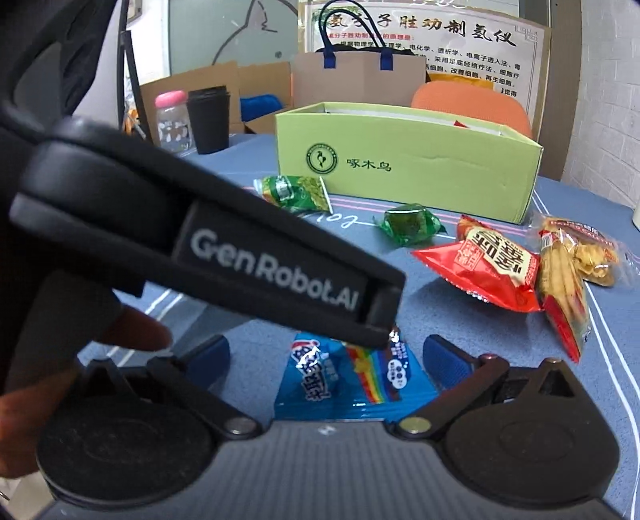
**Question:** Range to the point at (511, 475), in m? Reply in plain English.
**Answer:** The distance from the camera to the point at (511, 475) is 0.036 m.

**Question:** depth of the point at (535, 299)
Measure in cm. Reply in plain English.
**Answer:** From where the picture was taken, the point at (535, 299) is about 14.3 cm away.

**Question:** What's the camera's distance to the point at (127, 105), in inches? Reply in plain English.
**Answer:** From where the picture was taken, the point at (127, 105) is about 24.6 in away.

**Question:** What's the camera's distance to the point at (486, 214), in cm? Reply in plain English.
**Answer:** From where the picture was taken, the point at (486, 214) is about 28.0 cm away.

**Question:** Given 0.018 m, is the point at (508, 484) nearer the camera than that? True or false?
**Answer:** False.

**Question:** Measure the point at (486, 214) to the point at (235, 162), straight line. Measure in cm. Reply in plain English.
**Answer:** The segment joining the point at (486, 214) and the point at (235, 162) has a length of 36.5 cm.

